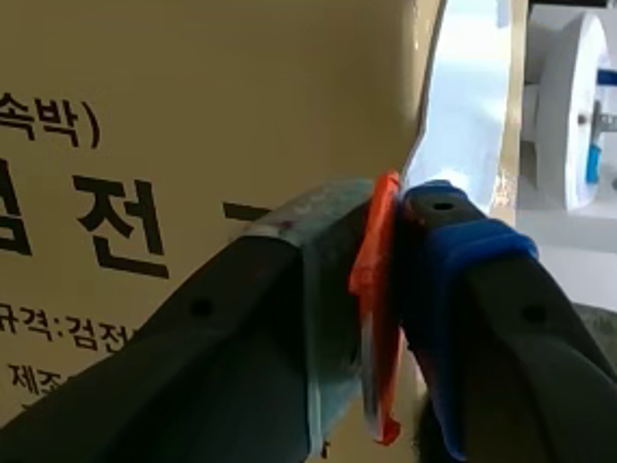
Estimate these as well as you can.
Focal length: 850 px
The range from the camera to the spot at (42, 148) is 154 mm.
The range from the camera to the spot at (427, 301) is 88 mm.
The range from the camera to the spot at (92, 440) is 66 mm.
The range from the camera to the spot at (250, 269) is 85 mm.
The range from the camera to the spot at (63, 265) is 168 mm.
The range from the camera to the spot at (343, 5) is 117 mm.
